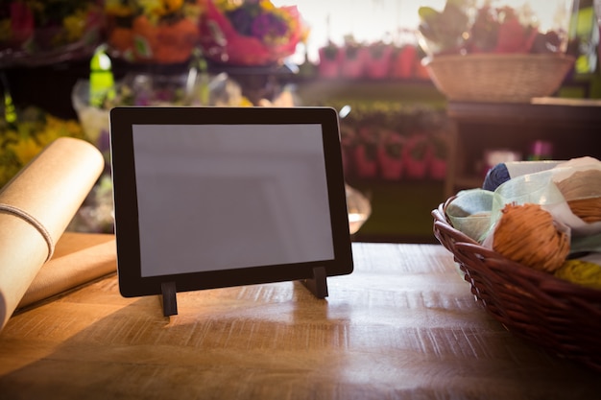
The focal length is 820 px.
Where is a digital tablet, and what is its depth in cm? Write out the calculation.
Location: (226, 197)
Edge pixels: (114, 197), (345, 195)
Span in the image = √((345 - 114)² + (197 - 195)²) = 231 px
Actual span ≈ 25.1 cm
Distance = focal length × actual span / span in the image = 820 × 25.1 / 231 = 89.1 cm
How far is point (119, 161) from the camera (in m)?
0.860
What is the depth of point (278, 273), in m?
0.896
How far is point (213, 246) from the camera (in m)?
0.877
